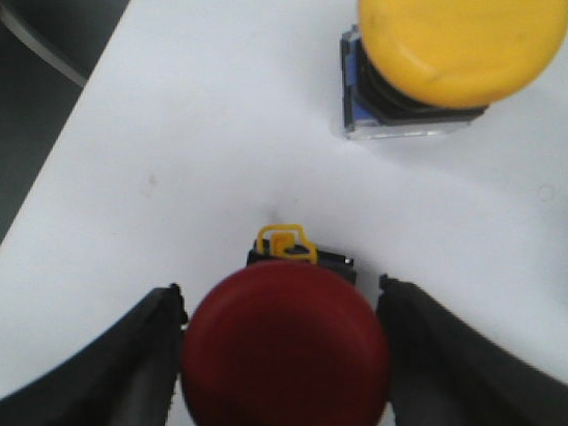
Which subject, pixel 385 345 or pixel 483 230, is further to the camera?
pixel 483 230

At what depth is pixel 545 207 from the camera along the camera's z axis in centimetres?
16.3

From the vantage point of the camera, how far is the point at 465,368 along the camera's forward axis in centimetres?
8.1

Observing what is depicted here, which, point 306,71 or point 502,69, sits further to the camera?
point 306,71

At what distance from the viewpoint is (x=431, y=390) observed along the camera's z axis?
9.2 cm

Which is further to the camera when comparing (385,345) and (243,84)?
(243,84)

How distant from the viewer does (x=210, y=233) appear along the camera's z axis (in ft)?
0.55

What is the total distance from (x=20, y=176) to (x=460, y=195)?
0.94 metres

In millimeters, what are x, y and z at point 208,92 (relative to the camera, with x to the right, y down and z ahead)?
(-25, -40, 168)

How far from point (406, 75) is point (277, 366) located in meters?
0.06

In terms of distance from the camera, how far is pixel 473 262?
0.16 meters

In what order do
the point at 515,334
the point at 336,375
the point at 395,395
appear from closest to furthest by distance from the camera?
1. the point at 336,375
2. the point at 395,395
3. the point at 515,334

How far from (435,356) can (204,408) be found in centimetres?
4.2

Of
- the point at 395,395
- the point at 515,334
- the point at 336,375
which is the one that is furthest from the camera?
the point at 515,334

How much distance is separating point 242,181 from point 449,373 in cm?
9.9

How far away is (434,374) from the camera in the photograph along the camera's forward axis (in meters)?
0.09

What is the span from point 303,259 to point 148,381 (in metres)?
0.06

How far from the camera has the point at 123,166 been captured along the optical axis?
0.17m

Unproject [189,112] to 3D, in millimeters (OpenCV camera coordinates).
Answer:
(-32, -34, 169)

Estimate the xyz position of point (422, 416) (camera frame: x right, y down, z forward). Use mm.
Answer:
(26, 38, 96)

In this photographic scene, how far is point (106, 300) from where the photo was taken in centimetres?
16.9

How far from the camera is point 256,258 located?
140 millimetres
